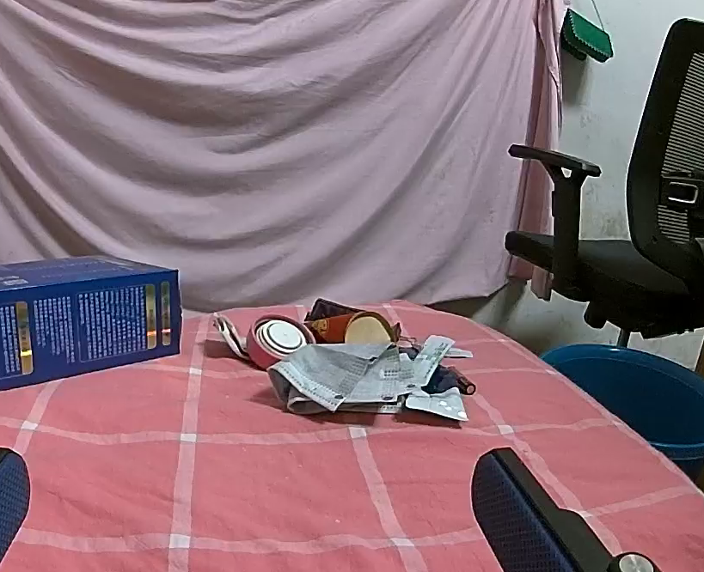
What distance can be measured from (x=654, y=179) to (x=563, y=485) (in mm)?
748

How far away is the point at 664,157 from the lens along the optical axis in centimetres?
80.4

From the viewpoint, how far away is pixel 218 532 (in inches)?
8.55

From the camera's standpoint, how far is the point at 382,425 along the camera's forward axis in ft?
1.081

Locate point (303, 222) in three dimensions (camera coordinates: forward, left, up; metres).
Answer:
(1.290, 0.118, 0.157)

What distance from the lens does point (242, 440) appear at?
299mm

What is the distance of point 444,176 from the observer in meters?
1.365

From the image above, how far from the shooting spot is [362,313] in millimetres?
439

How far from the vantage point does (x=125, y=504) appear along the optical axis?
0.224 metres

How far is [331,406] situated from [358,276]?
105.3 cm

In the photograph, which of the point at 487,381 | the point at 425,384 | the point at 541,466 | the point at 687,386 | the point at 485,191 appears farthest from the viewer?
the point at 485,191

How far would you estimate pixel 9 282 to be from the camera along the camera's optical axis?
315 millimetres

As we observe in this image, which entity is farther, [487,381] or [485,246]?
[485,246]

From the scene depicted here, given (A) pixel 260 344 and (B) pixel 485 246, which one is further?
(B) pixel 485 246

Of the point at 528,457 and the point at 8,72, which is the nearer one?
the point at 528,457

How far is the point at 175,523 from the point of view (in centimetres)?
21.9

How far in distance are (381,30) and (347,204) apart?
45.2 cm

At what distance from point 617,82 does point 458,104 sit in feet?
1.920

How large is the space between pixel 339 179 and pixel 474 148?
1.252 feet

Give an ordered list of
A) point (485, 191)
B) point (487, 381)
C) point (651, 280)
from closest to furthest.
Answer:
point (487, 381) < point (651, 280) < point (485, 191)

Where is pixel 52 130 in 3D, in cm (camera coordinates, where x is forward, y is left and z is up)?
(106.5, 69.3, 38.0)

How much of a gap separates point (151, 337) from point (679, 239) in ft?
3.006

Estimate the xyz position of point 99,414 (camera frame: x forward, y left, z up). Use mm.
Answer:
(303, 160, -83)
